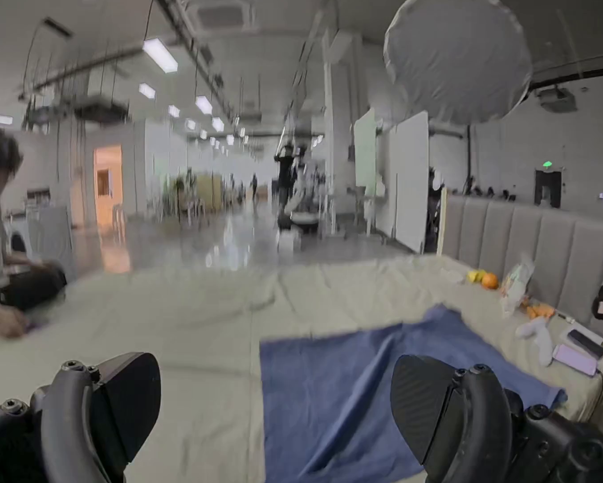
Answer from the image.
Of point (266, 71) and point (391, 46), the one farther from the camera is point (266, 71).
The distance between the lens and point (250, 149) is 7.511 m.
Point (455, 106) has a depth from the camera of 1.189 m.
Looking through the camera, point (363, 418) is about 0.382 m away.
